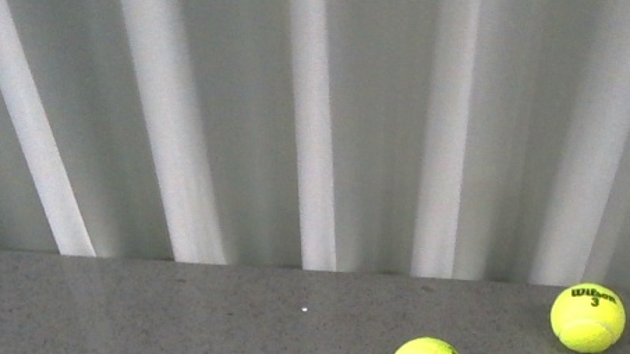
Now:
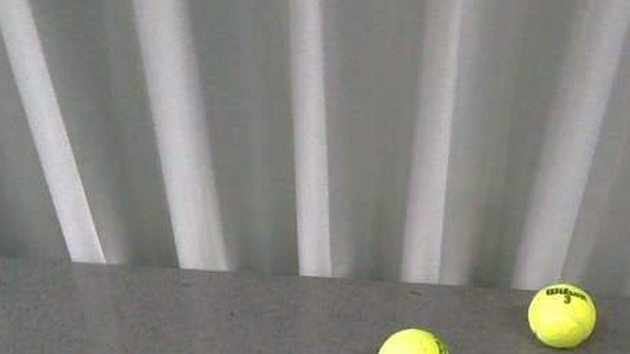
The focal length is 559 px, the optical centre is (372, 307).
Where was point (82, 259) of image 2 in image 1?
[71, 252]
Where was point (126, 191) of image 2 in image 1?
[115, 179]
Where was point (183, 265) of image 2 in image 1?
[178, 258]
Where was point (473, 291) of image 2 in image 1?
[489, 287]
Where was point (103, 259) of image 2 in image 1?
[93, 252]
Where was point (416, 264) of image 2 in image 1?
[428, 256]
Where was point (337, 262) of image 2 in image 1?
[344, 255]
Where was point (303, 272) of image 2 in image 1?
[306, 265]
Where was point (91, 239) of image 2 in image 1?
[79, 231]
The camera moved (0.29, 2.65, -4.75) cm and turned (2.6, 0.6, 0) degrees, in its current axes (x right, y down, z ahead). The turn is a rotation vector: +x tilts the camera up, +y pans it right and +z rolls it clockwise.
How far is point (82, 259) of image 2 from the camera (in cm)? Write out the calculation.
Same point in image 1: (71, 252)
Lens distortion: small
With the camera's turn undone = (71, 252) rotated by (-2.6, -0.6, 0) degrees = (64, 277)
Parallax in x = 64 − 82 = -18 px
Pixels from centre = 64 − 372 = -308 px
Depth = (focal length × move right − pixels from centre × move ahead) / parallax = (559 × 0.29 − (-308) × (-4.75)) / (-18) = (162.11 − 1463) / (-18) = -1300.89 / (-18) = 72.3 cm
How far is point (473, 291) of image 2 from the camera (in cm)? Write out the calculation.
Same point in image 1: (489, 287)
Lens distortion: small
With the camera's turn undone = (489, 287) rotated by (-2.6, -0.6, 0) degrees = (483, 312)
Parallax in y = 312 − 291 = 21 px
Pixels from centre = 312 − 307 = 5 px
Depth = (focal length × move down − pixels from centre × move ahead) / parallax = (559 × 2.65 − 5 × (-4.75)) / 21 = (1481.35 − (-23.75)) / 21 = 1505.1 / 21 = 71.7 cm
